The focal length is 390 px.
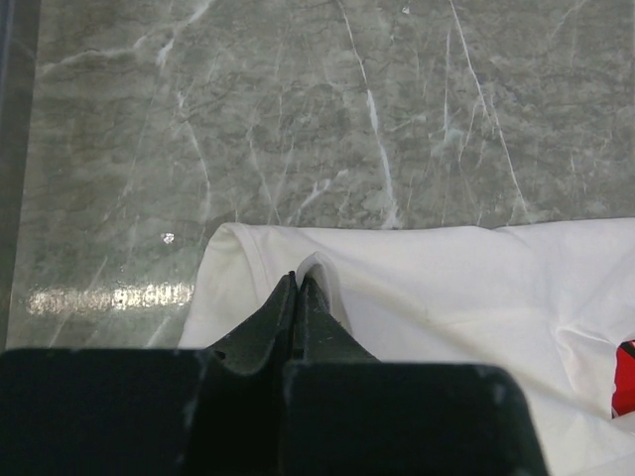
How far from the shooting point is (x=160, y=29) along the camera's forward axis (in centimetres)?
24.7

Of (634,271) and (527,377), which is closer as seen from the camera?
(527,377)

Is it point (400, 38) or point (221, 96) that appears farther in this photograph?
point (400, 38)

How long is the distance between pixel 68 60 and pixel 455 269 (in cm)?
27.2

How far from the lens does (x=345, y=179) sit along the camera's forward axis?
26.2 cm

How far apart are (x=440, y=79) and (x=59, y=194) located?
0.27 metres

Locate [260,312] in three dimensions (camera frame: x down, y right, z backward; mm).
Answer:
(20, -15, -107)

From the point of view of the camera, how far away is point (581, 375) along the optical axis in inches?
10.66

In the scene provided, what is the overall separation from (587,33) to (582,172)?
0.14m

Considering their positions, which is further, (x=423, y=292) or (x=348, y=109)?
(x=348, y=109)

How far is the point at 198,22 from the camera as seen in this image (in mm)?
255

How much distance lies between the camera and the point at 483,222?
0.942 feet

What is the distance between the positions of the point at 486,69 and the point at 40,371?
359mm

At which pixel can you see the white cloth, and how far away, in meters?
(446,288), 0.251 meters

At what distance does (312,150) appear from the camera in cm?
26.0

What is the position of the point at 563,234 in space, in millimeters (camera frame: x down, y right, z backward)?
(-5, 189, -294)

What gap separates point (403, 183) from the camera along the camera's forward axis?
27.4cm

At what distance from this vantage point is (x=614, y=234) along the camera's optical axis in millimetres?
310
